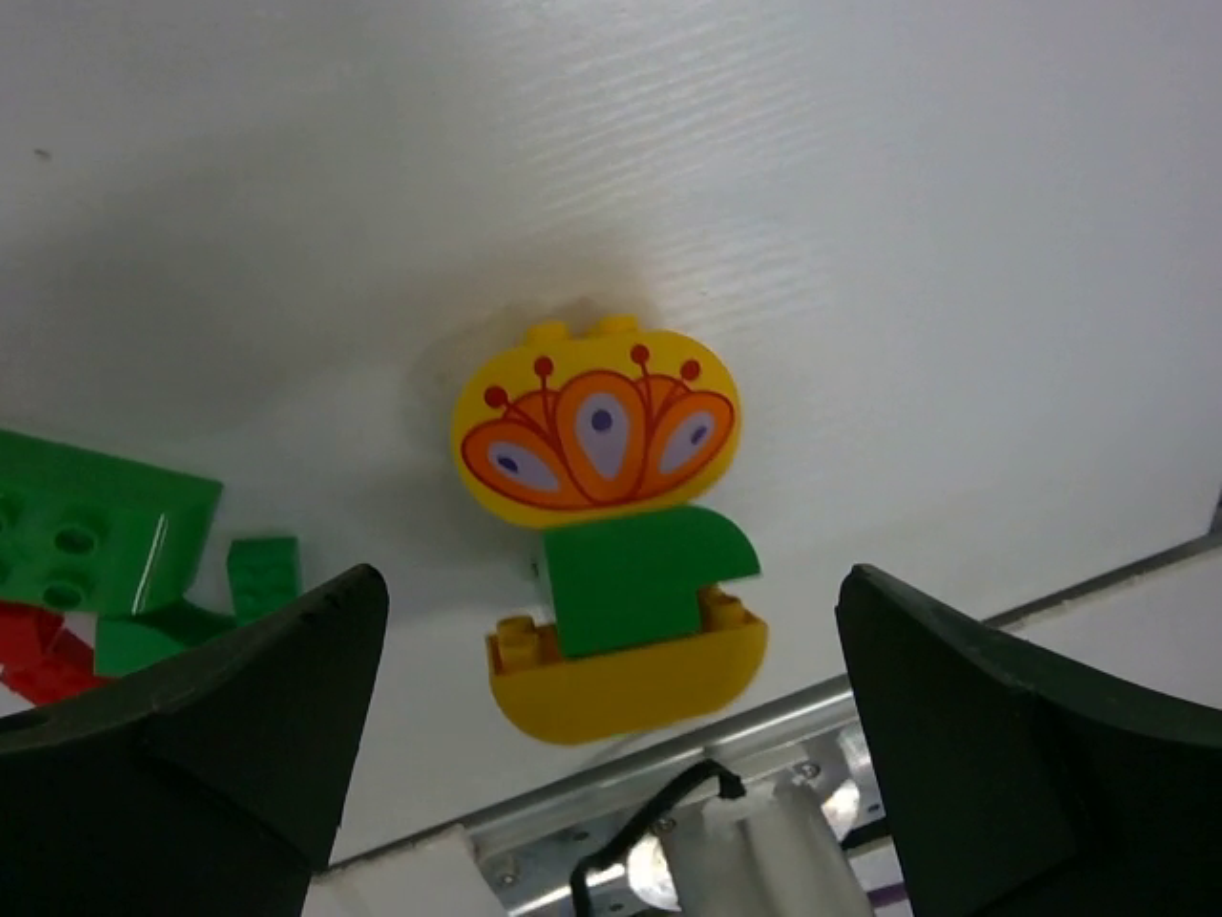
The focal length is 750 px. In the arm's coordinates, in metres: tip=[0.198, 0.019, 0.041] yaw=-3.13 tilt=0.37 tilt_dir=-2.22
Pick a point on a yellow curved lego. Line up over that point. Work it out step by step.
Yellow curved lego: at (613, 421)
Going straight down, the gripper lands at: (594, 537)
Offset right in the picture ≈ 0.007 m
Offset up in the picture ≈ 0.021 m
Picture right, in the arm's axes = (cos(yaw), sin(yaw)) = (cos(-3.13), sin(-3.13)) = (-1.000, -0.012)
Picture up, in the arm's axes = (-sin(yaw), cos(yaw)) = (0.012, -1.000)
Move = offset right × picture right + offset up × picture up = 0.007 × (-1.000, -0.012) + 0.021 × (0.012, -1.000) = (-0.007, -0.021) m
New position = tip + move = (0.198, 0.019) + (-0.007, -0.021) = (0.191, -0.002) m
Distance to move = √((-0.007)² + (-0.021)²) = 0.022 m
Already lined up (within 0.02 m)? 0.022 ≥ 0.02, so no
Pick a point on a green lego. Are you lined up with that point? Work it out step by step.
Green lego: at (104, 533)
Going straight down, the gripper lands at: (594, 537)
Offset right in the picture ≈ -0.104 m
Offset up in the picture ≈ 0.001 m
Picture right, in the arm's axes = (cos(yaw), sin(yaw)) = (cos(-3.13), sin(-3.13)) = (-1.000, -0.012)
Picture up, in the arm's axes = (-sin(yaw), cos(yaw)) = (0.012, -1.000)
Move = offset right × picture right + offset up × picture up = -0.104 × (-1.000, -0.012) + 0.001 × (0.012, -1.000) = (0.104, 0.000) m
New position = tip + move = (0.198, 0.019) + (0.104, 0.000) = (0.302, 0.019) m
Distance to move = √(0.104² + 0.000²) = 0.104 m
Lined up (within 0.02 m)? 0.104 ≥ 0.02, so no
